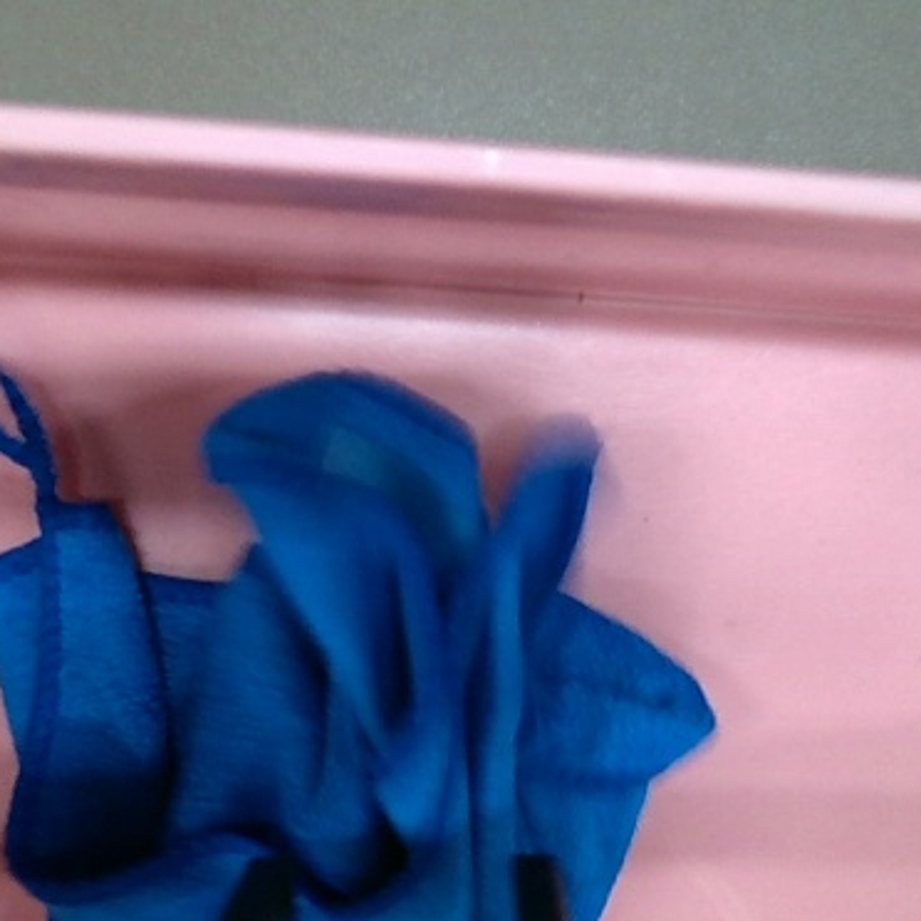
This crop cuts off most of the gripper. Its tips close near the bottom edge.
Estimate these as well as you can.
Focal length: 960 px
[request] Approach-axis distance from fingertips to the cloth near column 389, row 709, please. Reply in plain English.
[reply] Counting only the direction the gripper points, the cloth near column 389, row 709 is ahead of the jaw tips by 1.6 cm.
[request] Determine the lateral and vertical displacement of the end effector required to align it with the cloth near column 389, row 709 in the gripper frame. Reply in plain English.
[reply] Aligning the claw with the cloth near column 389, row 709 in the gripper's own frame takes 0.3 cm to the left and 3.0 cm up.
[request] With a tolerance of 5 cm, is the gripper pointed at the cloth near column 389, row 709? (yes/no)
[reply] yes
